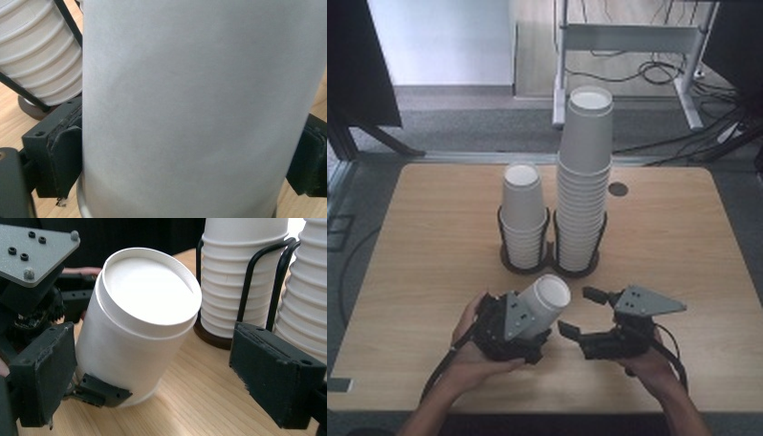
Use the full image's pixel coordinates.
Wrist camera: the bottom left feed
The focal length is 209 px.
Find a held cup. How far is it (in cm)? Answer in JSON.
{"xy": [138, 326], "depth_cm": 11.6}
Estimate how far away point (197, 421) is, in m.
0.198
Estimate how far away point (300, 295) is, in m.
0.171
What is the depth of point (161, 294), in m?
0.132
